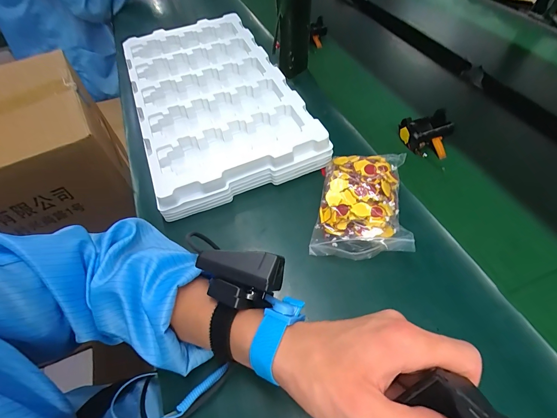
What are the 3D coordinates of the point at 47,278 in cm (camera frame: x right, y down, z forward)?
(-19.6, 5.9, 24.5)

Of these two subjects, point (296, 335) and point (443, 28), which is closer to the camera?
point (296, 335)

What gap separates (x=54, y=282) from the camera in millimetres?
248

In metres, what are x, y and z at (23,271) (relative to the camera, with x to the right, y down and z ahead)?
(-0.211, 0.052, 0.238)

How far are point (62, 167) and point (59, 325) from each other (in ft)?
0.918

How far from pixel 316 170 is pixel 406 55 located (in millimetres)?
765

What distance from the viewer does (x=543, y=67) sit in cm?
73.2

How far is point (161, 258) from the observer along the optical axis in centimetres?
27.1

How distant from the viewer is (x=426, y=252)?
334mm

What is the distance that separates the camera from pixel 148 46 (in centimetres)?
57.3

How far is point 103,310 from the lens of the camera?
0.253m

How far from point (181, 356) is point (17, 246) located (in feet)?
0.545

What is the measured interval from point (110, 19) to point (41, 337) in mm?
1005

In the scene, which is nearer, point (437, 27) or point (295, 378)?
point (295, 378)

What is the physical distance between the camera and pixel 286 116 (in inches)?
17.29

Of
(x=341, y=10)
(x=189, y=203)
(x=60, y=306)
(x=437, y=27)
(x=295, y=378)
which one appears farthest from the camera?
(x=437, y=27)

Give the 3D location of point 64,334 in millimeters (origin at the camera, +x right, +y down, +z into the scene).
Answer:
(-197, 115, 264)

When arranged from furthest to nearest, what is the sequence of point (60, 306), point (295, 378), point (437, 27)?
1. point (437, 27)
2. point (60, 306)
3. point (295, 378)

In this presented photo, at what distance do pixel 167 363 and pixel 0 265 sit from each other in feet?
0.505

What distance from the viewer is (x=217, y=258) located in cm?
23.7

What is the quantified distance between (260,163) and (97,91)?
0.993 metres

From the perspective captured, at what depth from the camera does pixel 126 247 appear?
29.2 centimetres

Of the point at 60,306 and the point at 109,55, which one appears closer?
the point at 60,306
